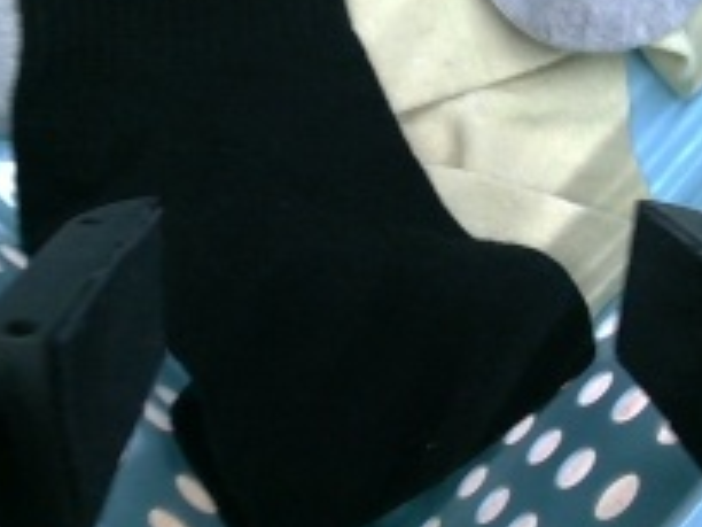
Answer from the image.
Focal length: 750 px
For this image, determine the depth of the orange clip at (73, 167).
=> not in the image
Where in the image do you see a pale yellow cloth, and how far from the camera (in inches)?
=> (493, 125), 7 in
